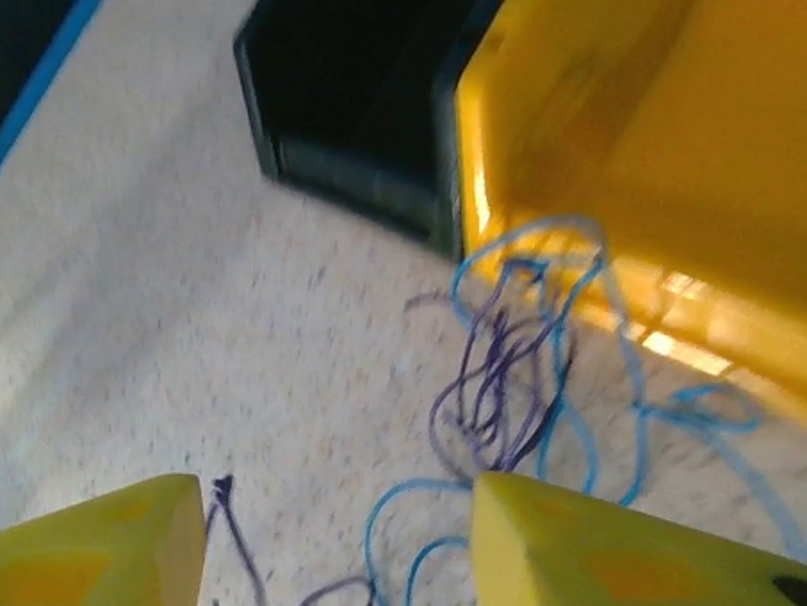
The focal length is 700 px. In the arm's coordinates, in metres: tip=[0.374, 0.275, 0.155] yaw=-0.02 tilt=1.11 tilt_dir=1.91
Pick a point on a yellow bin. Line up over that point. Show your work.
Yellow bin: at (676, 81)
Where the gripper would land: (633, 585)
Offset right in the image ≈ 0.051 m
Offset up in the image ≈ 0.154 m
Image right, in the arm's axes = (cos(yaw), sin(yaw)) = (cos(-0.02), sin(-0.02)) = (1.000, -0.020)
Image up, in the arm's axes = (-sin(yaw), cos(yaw)) = (0.020, 1.000)
Move = offset right · image right + offset up · image up = 0.051 · (1.000, -0.020) + 0.154 · (0.020, 1.000) = (0.054, 0.153) m
New position = tip + move = (0.374, 0.275) + (0.054, 0.153) = (0.428, 0.428) m
Length of the move = √(0.054² + 0.153²) = 0.162 m
Lined up before the move (within 0.02 m)? 0.162 ≥ 0.02, so no
